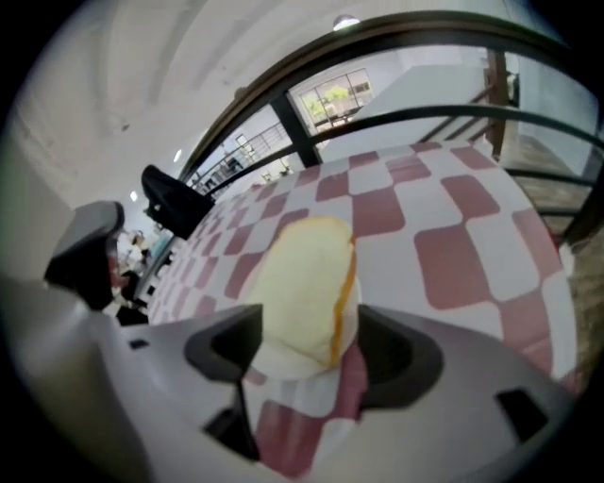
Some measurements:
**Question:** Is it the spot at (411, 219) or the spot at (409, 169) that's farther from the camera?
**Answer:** The spot at (409, 169)

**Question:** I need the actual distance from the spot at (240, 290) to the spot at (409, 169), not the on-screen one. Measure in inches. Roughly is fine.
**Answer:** Around 13 inches

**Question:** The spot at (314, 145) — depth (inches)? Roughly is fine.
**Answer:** Around 16 inches

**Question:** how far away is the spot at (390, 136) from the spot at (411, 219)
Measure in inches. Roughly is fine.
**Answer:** Around 66 inches

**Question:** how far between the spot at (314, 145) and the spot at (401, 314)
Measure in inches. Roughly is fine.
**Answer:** Around 18 inches

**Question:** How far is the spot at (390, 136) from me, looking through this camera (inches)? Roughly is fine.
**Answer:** Around 46 inches

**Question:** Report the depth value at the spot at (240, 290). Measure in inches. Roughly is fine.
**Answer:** Around 8 inches

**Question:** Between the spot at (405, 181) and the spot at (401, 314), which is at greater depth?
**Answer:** The spot at (405, 181)

